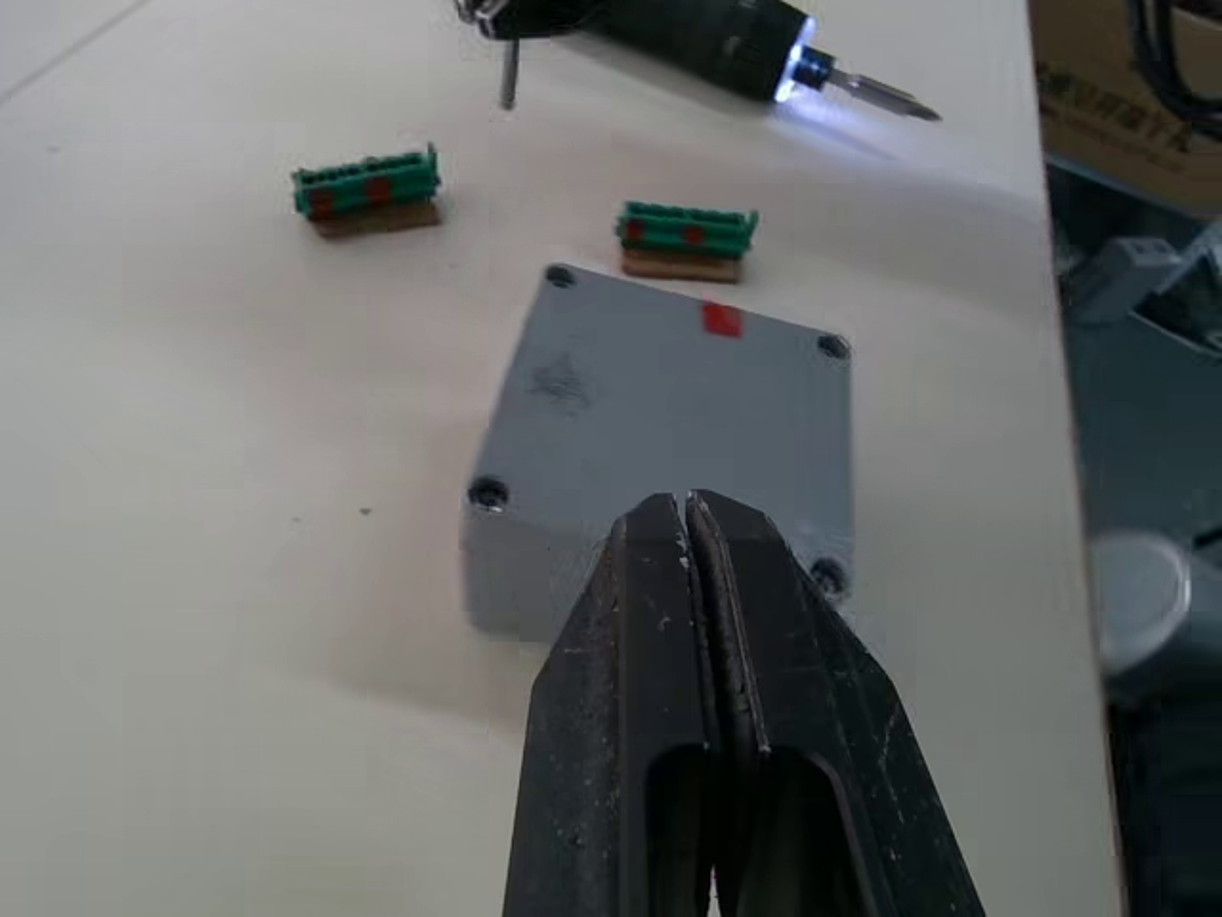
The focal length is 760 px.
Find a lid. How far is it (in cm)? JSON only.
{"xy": [674, 405], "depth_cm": 16.0}
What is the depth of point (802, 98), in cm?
34.8
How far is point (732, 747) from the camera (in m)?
0.061
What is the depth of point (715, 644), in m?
0.069
